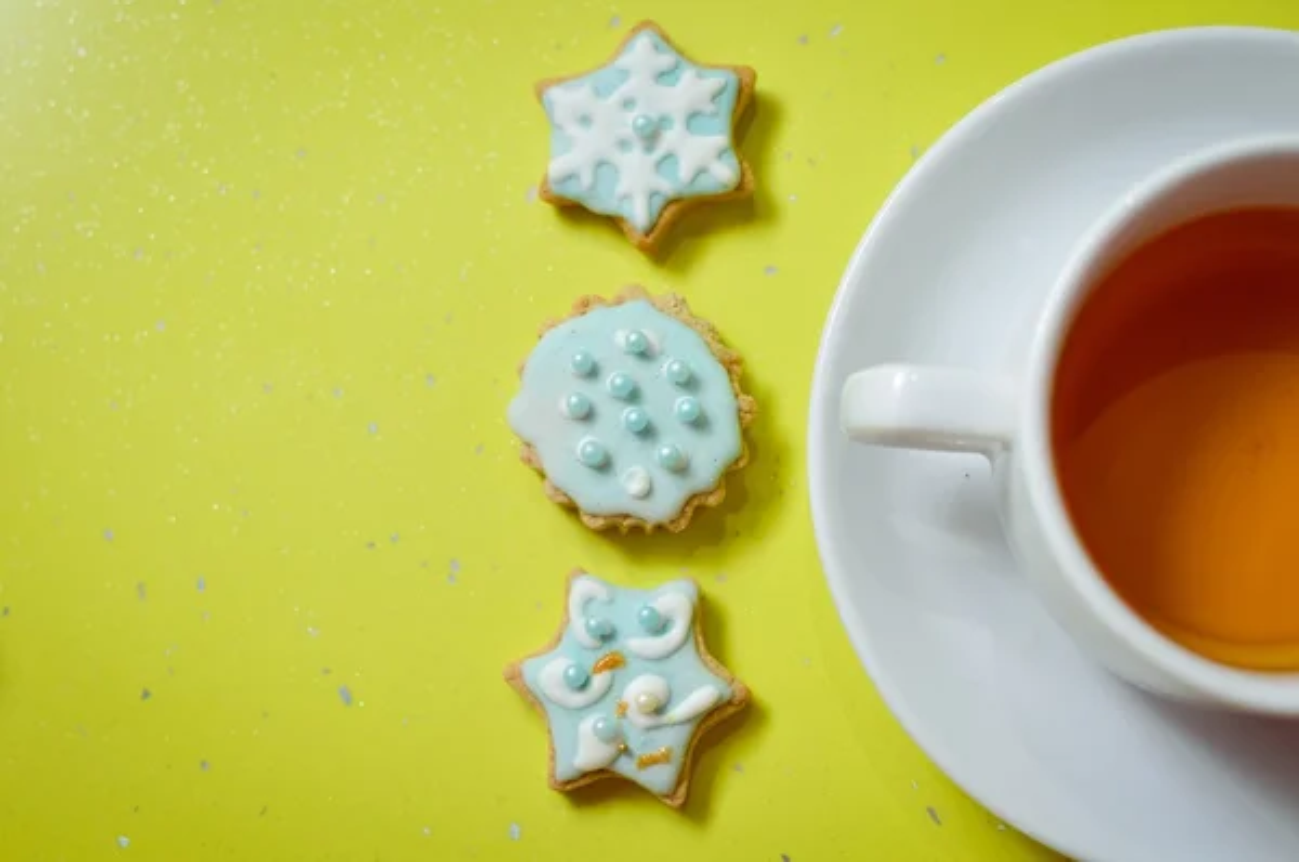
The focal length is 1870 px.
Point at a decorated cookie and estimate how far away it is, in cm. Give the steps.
Position in the image: (633, 412)
Edges: (579, 299), (685, 525)
Apparent span = sqrt((685 - 579)^2 + (525 - 299)^2) = 250 px
Real span ≈ 4.7 cm
Depth = focal length * real span / apparent span = 1870 * 4.7 / 250 = 35.2 cm
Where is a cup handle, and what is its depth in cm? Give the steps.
Position in the image: (929, 410)
Edges: (841, 401), (1014, 416)
Apparent span = sqrt((1014 - 841)^2 + (416 - 401)^2) = 174 px
Real span ≈ 2.5 cm
Depth = focal length * real span / apparent span = 1870 * 2.5 / 174 = 26.9 cm
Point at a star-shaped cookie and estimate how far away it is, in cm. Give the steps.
Position in the image: (626, 687)
Edges: (620, 588), (637, 782)
Apparent span = sqrt((637 - 620)^2 + (782 - 588)^2) = 195 px
Real span ≈ 3.7 cm
Depth = focal length * real span / apparent span = 1870 * 3.7 / 195 = 35.5 cm
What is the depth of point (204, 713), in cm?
37.6
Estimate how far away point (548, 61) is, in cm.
37.0
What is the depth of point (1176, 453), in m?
0.298
